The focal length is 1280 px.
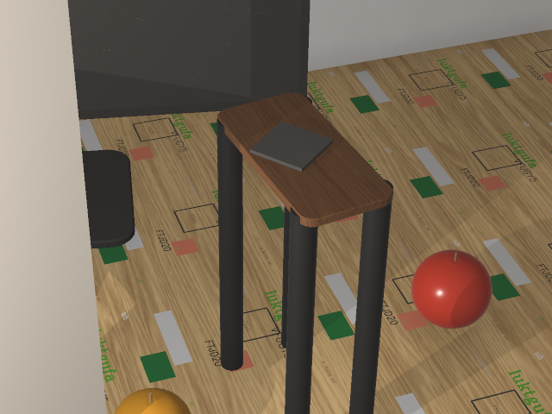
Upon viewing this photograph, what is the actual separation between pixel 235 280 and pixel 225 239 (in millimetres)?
48

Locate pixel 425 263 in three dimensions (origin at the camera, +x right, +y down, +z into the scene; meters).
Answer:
(0.144, 0.054, 1.230)

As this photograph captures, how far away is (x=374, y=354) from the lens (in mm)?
1065

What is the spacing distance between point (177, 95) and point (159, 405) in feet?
1.26

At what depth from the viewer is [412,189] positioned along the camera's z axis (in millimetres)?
1430

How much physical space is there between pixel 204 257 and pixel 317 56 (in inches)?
15.72

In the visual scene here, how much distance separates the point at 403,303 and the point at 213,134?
35.7 centimetres

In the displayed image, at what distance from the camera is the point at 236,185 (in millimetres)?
1070

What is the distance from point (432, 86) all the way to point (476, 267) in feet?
1.44

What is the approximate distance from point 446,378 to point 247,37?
397 mm

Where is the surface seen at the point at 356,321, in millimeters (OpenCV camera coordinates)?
(66, 94, 1050)

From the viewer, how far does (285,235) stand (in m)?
1.14

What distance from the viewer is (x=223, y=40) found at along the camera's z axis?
1.30 metres

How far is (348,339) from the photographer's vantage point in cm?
123.5

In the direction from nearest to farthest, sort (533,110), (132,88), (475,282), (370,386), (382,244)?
(382,244) → (370,386) → (475,282) → (132,88) → (533,110)

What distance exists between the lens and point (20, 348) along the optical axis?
0.94 m

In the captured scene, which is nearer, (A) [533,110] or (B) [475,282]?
(B) [475,282]

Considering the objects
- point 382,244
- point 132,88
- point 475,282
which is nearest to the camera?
point 382,244

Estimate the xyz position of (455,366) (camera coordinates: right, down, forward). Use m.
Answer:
(0.170, 0.151, 1.208)

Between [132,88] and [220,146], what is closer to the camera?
[220,146]

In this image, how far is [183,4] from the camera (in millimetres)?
1268

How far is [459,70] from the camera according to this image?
1.64m
